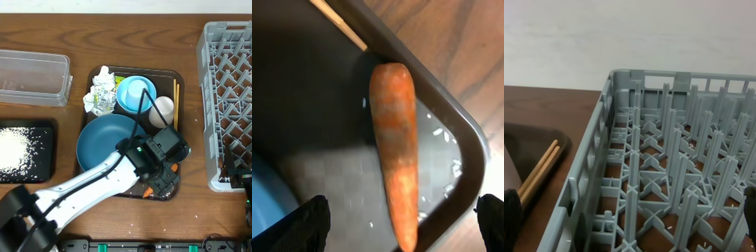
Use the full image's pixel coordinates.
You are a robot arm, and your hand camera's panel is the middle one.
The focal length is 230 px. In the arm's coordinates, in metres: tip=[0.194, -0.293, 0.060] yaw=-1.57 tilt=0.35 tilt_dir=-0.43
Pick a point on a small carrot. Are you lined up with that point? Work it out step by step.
Small carrot: pixel (395, 154)
Where the gripper would land: (390, 173)
Error right in the picture ≈ 0.003 m
Error up in the picture ≈ 0.012 m
Picture right, in the arm's axes = (cos(yaw), sin(yaw)) = (cos(-1.57), sin(-1.57)) = (0.001, -1.000)
Picture up, in the arm's axes = (-sin(yaw), cos(yaw)) = (1.000, 0.001)
Move = error right * picture right + error up * picture up = 0.003 * (0.001, -1.000) + 0.012 * (1.000, 0.001) = (0.012, -0.003) m
Target = tip + move = (0.194, -0.293) + (0.012, -0.003) = (0.206, -0.296) m
Distance to move = sqrt(0.012^2 + (-0.003)^2) = 0.012 m
Lined up (within 0.02 m)? 0.012 < 0.02, so yes
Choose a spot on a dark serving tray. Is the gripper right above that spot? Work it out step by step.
Dark serving tray: pixel (474, 143)
Where the gripper would land: (390, 173)
Error right in the picture ≈ 0.058 m
Error up in the picture ≈ 0.015 m
Picture right, in the arm's axes = (cos(yaw), sin(yaw)) = (cos(-1.57), sin(-1.57)) = (0.001, -1.000)
Picture up, in the arm's axes = (-sin(yaw), cos(yaw)) = (1.000, 0.001)
Move = error right * picture right + error up * picture up = 0.058 * (0.001, -1.000) + 0.015 * (1.000, 0.001) = (0.015, -0.058) m
Target = tip + move = (0.194, -0.293) + (0.015, -0.058) = (0.209, -0.351) m
Distance to move = sqrt(0.015^2 + (-0.058)^2) = 0.060 m
Lined up (within 0.02 m)? 0.060 >= 0.02, so no
